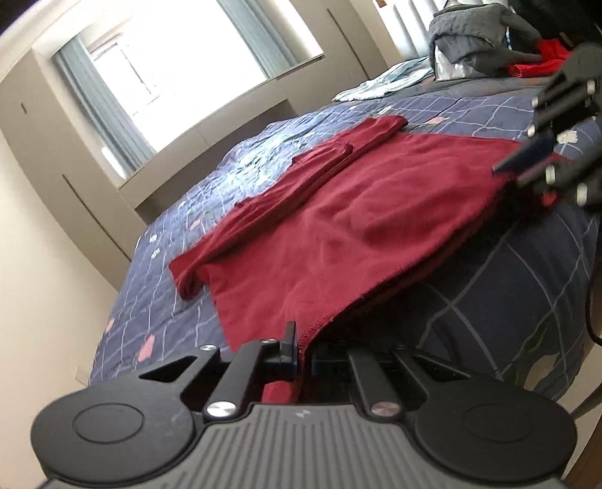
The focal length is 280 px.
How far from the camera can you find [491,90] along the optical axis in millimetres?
490

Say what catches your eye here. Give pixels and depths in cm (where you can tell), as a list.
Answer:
- window ledge (210,124)
- blue checked quilt (508,301): 14.5 cm
- pale blue garment (387,81)
- dark red long-sleeved garment (357,225): 23.4 cm

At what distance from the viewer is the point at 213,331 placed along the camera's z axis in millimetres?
278

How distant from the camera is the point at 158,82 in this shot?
1843 millimetres

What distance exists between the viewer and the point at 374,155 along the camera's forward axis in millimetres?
392

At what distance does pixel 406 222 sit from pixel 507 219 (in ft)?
0.279

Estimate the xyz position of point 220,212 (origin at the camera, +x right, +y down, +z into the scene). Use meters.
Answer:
(-0.207, -0.114, 0.657)

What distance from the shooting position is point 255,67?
6.632 ft

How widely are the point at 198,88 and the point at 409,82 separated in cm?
188.7

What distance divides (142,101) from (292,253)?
251.0cm

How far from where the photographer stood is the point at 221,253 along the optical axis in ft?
1.283

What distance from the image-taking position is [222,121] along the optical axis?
5.531 ft

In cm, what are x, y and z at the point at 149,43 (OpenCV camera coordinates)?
(-139.5, -194.0, 164.3)

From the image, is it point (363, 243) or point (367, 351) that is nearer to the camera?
point (367, 351)

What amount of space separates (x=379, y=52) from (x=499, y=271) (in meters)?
2.510

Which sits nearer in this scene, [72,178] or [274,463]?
[274,463]

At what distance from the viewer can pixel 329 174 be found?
41.2 cm

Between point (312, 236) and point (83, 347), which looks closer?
point (312, 236)
